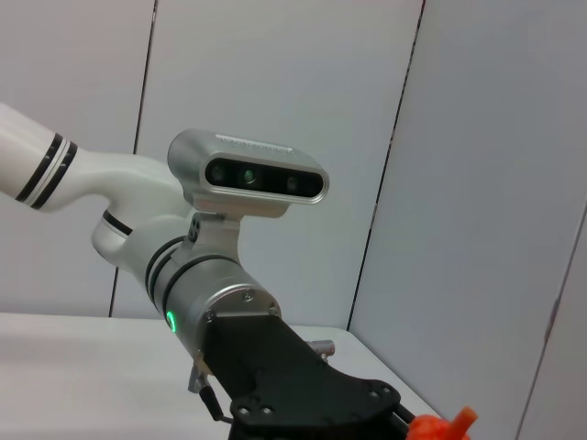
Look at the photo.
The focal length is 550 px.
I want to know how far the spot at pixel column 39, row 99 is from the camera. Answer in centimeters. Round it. Approximately 74cm.
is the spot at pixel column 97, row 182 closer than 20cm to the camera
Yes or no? no
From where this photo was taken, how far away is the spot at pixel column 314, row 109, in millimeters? The depth is 864mm.
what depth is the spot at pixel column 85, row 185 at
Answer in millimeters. Maybe 451mm.
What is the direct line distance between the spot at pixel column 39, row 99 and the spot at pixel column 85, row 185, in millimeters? roughly 360mm
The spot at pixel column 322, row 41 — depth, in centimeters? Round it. That's 84cm.
